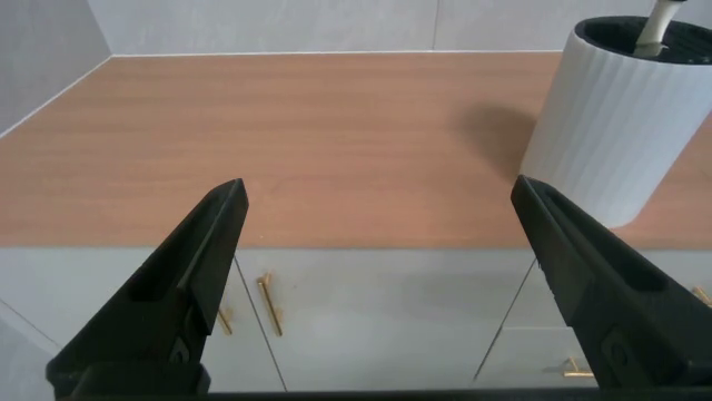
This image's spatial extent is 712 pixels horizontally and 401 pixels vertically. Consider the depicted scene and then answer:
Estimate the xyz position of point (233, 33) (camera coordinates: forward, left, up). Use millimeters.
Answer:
(856, 289, 410)

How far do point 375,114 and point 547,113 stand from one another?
0.304 meters

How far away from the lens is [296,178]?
518 mm

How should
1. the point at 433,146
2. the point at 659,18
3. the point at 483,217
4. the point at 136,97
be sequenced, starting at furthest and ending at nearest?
the point at 136,97 → the point at 433,146 → the point at 483,217 → the point at 659,18

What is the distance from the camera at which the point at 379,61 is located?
851 mm

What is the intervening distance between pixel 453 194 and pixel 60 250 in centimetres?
50.4

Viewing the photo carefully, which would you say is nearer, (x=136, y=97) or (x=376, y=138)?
(x=376, y=138)

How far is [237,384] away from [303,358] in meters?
0.221

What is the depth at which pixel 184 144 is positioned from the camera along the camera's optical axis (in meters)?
0.588

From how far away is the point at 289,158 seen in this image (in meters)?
0.556

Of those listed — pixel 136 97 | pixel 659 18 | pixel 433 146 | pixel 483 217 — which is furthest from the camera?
pixel 136 97

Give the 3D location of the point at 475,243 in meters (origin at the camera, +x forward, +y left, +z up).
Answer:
(0.437, -0.145, -0.044)

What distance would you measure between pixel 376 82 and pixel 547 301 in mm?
519

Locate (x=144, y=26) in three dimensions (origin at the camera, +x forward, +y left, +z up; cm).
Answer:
(84.0, 49.4, 42.3)

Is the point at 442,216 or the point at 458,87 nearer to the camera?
the point at 442,216

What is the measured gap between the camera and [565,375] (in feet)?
2.381

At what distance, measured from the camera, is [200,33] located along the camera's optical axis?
0.855 meters

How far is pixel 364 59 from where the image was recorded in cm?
85.7

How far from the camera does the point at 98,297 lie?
533 mm

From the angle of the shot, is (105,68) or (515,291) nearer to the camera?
(515,291)

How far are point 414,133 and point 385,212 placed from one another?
0.666ft

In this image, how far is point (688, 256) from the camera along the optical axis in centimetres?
47.8

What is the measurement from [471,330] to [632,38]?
473mm
